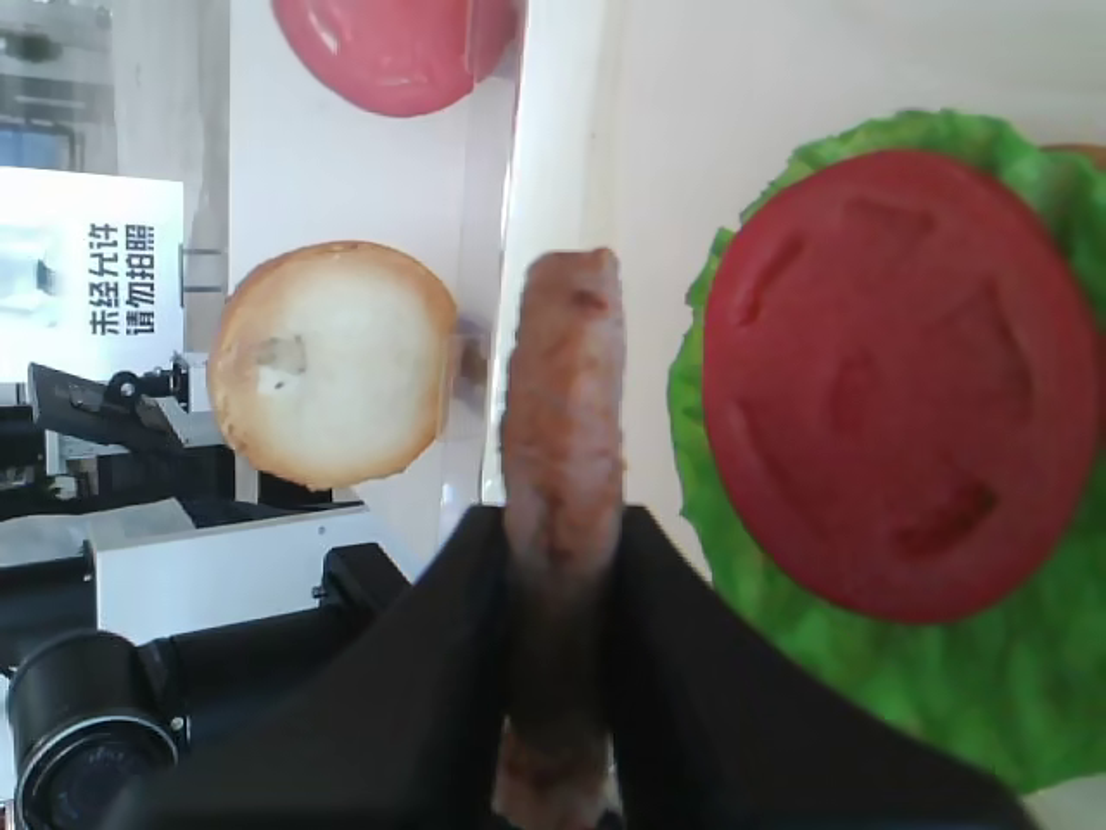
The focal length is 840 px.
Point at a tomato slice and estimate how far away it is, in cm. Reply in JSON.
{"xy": [901, 384], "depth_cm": 14.9}
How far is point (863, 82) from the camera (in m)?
0.184
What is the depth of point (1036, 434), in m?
0.131
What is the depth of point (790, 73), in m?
0.200
